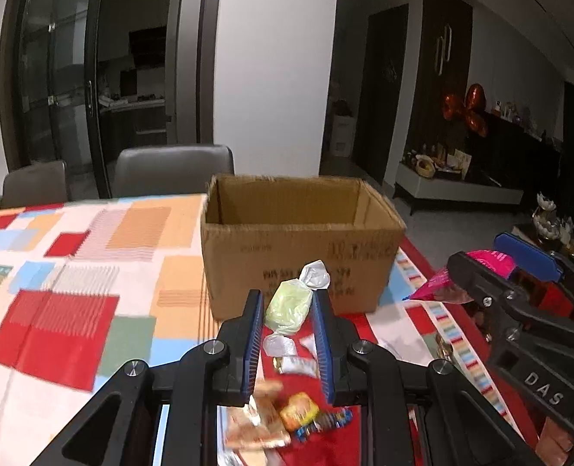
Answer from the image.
1. How far back from the lens is the pale green wrapped candy near (288, 308)?
(A) 117 mm
(B) 215 mm
A
2. How far is the open cardboard box near (299, 252) away from the tabletop near (74, 265)?
(A) 896 mm
(B) 436 mm
B
3. What depth would a depth sensor at the camera report for the tabletop near (74, 265)?
(A) 851 mm
(B) 1863 mm
(C) 388 mm
C
4. Range to the open cardboard box near (299, 252)?
(A) 280 mm
(B) 134 mm
(C) 64 mm
A
